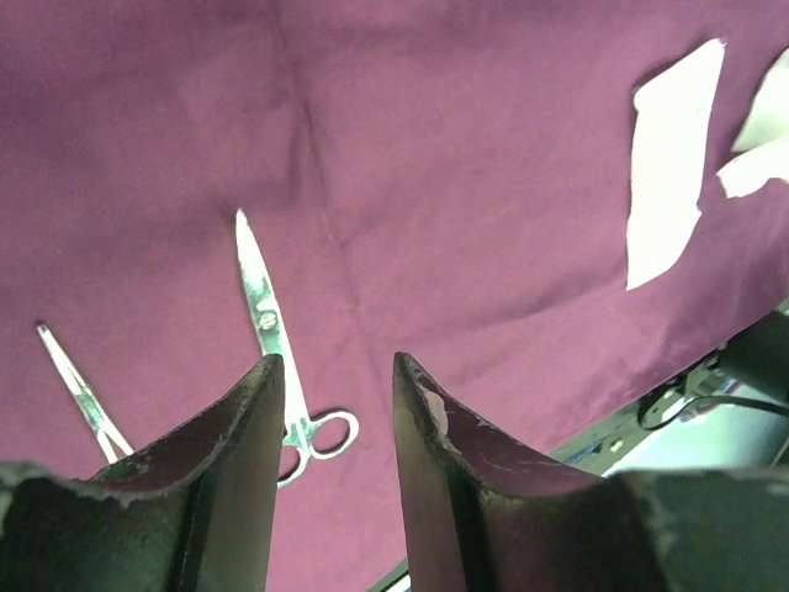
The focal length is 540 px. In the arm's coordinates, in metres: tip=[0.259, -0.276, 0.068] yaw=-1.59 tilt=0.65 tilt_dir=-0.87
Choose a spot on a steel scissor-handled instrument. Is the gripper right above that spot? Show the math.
Steel scissor-handled instrument: pixel (301, 426)
Going straight down, the gripper lands at: (261, 289)
Offset right in the picture ≈ 0.014 m
Offset up in the picture ≈ -0.072 m
Picture right, in the arm's axes = (cos(yaw), sin(yaw)) = (cos(-1.59), sin(-1.59)) = (-0.019, -1.000)
Picture up, in the arm's axes = (-sin(yaw), cos(yaw)) = (1.000, -0.019)
Move = offset right · picture right + offset up · picture up = 0.014 · (-0.019, -1.000) + (-0.072) · (1.000, -0.019) = (-0.072, -0.013) m
New position = tip + move = (0.259, -0.276) + (-0.072, -0.013) = (0.187, -0.289) m
Length of the move = √((-0.072)² + (-0.013)²) = 0.073 m
Lined up (within 0.02 m)? 0.073 ≥ 0.02, so no
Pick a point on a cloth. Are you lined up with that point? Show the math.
Cloth: pixel (49, 136)
Going straight down, the gripper lands at: (261, 289)
Offset right in the picture ≈ -0.055 m
Offset up in the picture ≈ 0.059 m
Picture right, in the arm's axes = (cos(yaw), sin(yaw)) = (cos(-1.59), sin(-1.59)) = (-0.019, -1.000)
Picture up, in the arm's axes = (-sin(yaw), cos(yaw)) = (1.000, -0.019)
Move = offset right · picture right + offset up · picture up = -0.055 · (-0.019, -1.000) + 0.059 · (1.000, -0.019) = (0.060, 0.054) m
New position = tip + move = (0.259, -0.276) + (0.060, 0.054) = (0.319, -0.222) m
Length of the move = √(0.060² + 0.054²) = 0.081 m
Lined up (within 0.02 m)? 0.081 ≥ 0.02, so no
